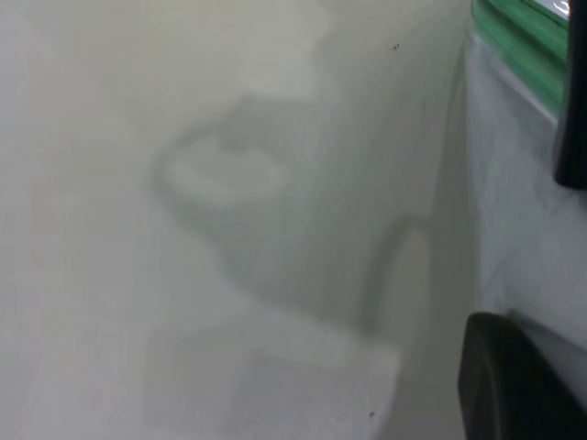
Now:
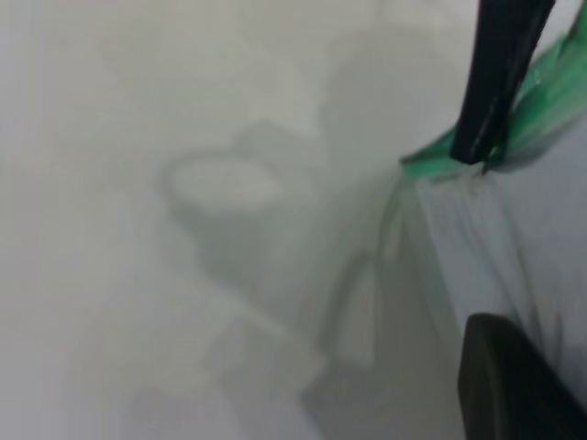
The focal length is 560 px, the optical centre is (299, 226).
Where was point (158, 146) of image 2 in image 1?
[112, 81]
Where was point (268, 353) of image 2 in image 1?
[263, 288]
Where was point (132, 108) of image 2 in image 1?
[78, 42]
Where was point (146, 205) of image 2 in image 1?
[110, 150]
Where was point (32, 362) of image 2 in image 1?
[20, 336]
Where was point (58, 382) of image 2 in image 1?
[50, 352]
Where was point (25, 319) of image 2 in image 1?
[5, 293]
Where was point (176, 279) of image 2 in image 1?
[155, 225]
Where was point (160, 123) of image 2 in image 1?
[111, 54]
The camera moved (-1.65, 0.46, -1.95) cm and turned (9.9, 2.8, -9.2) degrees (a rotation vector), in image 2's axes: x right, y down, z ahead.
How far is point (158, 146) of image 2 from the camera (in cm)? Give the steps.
In image 1: (112, 81)
Lens distortion: small
Without the rotation = (112, 81) rotated by (-9.9, -2.8, 9.2) degrees = (106, 149)
Disparity in x = 106 - 158 = -52 px
Pixels from centre = 106 - 299 = -193 px
Depth = (focal length * move right - pixels from centre * move ahead) / disparity = (560 * (-1.65) - (-193) * (-1.95)) / (-52) = (-924 - 376.35) / (-52) = -1300.35 / (-52) = 25.0 cm
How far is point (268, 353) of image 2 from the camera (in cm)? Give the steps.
In image 1: (263, 288)
Lens distortion: small
Without the rotation = (263, 288) rotated by (-9.9, -2.8, 9.2) degrees = (216, 380)
Disparity in x = 216 - 268 = -52 px
Pixels from centre = 216 - 299 = -83 px
Depth = (focal length * move right - pixels from centre * move ahead) / disparity = (560 * (-1.65) - (-83) * (-1.95)) / (-52) = (-924 - 161.85) / (-52) = -1085.85 / (-52) = 20.9 cm
